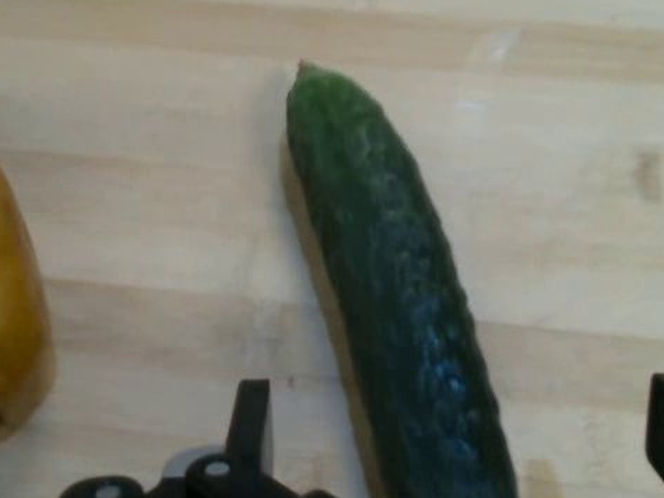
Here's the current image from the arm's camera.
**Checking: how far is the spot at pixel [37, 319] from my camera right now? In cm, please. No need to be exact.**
25

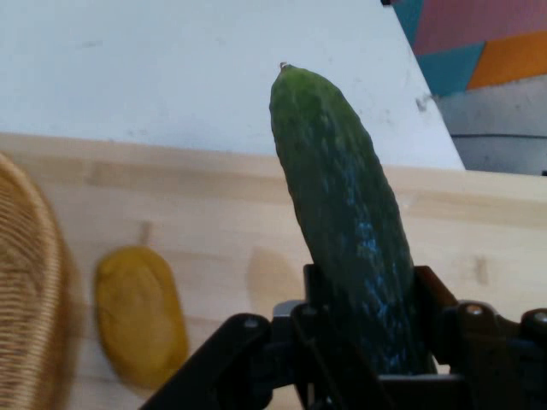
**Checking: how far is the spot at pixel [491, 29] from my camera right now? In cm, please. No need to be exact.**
108

